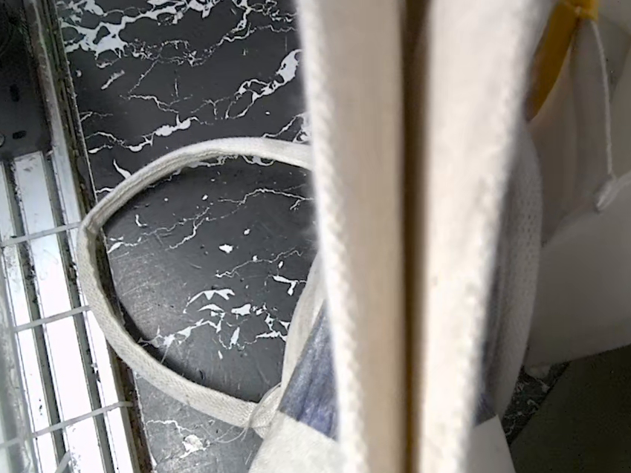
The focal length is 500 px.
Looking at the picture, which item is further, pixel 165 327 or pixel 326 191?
pixel 165 327

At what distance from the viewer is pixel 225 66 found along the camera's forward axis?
18.48 inches

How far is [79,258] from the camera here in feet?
1.390

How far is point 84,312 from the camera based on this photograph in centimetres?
41.5

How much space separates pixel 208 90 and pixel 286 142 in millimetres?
81

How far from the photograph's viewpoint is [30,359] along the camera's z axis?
1.333 ft

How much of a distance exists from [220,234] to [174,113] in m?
0.107

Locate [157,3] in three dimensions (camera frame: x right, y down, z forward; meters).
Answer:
(-0.128, -0.181, 0.497)

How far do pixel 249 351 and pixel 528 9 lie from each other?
0.352 m

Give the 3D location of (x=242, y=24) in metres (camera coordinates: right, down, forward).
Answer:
(-0.056, -0.166, 0.482)

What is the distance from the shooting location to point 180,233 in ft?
1.392

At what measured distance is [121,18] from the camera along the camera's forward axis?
0.496m

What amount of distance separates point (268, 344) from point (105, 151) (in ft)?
0.656

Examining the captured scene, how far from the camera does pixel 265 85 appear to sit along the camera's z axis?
46.0cm

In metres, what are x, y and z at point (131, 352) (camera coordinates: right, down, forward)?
(-0.131, 0.083, 0.394)

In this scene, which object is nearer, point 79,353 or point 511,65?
point 511,65

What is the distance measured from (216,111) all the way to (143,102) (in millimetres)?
60

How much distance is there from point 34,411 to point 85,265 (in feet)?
0.345

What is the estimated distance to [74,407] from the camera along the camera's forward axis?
15.38 inches

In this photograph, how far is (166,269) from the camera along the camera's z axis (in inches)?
16.36
